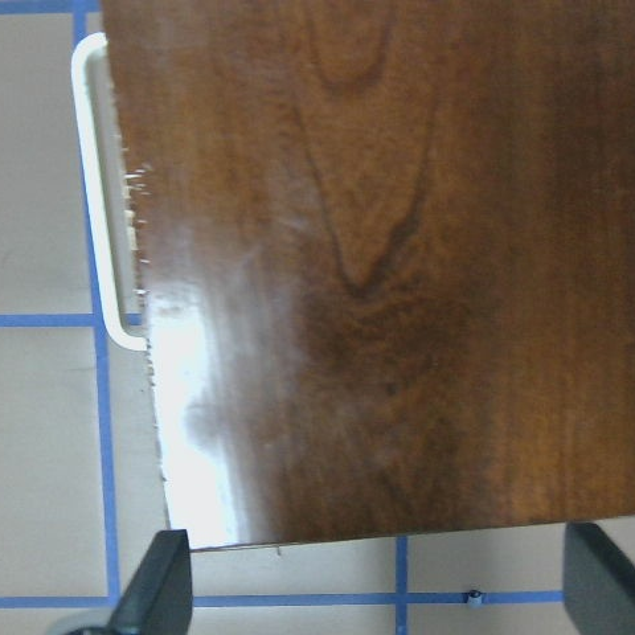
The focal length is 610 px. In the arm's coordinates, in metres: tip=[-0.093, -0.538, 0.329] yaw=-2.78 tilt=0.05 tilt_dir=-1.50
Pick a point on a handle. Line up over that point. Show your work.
Handle: pixel (90, 49)
Where the gripper would land: (350, 426)
Gap right in the image ≈ -0.130 m
Gap up in the image ≈ 0.190 m
Image right, in the arm's axes = (cos(yaw), sin(yaw)) = (cos(-2.78), sin(-2.78)) = (-0.935, -0.354)
Image up, in the arm's axes = (-sin(yaw), cos(yaw)) = (0.354, -0.935)
Move = gap right * image right + gap up * image up = -0.130 * (-0.935, -0.354) + 0.190 * (0.354, -0.935) = (0.189, -0.132) m
New position = tip + move = (-0.093, -0.538) + (0.189, -0.132) = (0.096, -0.670) m
Distance to move = sqrt(0.189^2 + (-0.132)^2) = 0.231 m
Lined up to begin with (within 0.02 m)? 0.231 >= 0.02, so no
